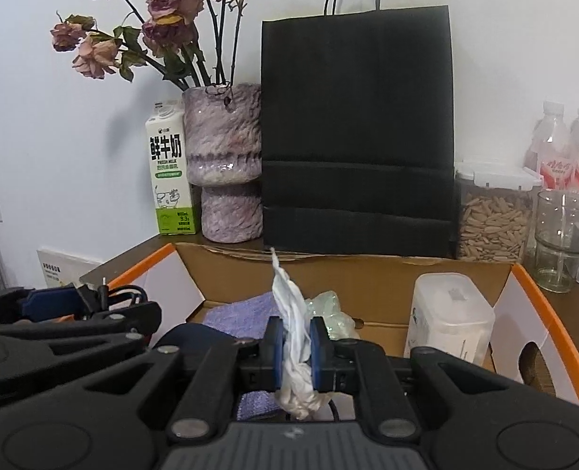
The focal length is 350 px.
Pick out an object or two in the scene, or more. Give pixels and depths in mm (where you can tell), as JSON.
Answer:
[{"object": "open cardboard box", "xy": [546, 326], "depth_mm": 181}, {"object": "empty glass", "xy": [563, 239]}, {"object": "crumpled white tissue", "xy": [291, 340], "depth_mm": 126}, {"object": "white plastic container", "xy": [451, 317], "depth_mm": 183}]

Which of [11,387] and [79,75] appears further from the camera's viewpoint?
[79,75]

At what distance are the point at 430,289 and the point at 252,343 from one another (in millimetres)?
151

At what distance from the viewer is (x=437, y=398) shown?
2.58 inches

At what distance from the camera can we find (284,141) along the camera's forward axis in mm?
459

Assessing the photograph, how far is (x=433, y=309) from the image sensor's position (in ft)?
0.632

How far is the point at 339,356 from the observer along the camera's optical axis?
0.327 ft

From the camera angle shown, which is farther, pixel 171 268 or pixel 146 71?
pixel 146 71

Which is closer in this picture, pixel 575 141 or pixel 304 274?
pixel 304 274

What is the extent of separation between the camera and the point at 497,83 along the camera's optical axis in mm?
414

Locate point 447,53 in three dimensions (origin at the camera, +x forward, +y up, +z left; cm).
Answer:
(33.3, 20.8, -17.9)

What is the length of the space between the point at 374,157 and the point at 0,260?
1727mm

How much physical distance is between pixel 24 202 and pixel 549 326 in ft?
4.580

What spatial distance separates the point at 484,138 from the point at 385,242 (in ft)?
0.743

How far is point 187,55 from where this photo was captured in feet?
1.424

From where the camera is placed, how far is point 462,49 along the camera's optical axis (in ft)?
1.369

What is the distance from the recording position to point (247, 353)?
9.7cm

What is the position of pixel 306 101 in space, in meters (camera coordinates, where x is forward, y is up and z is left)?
(0.432, 0.172, -0.021)
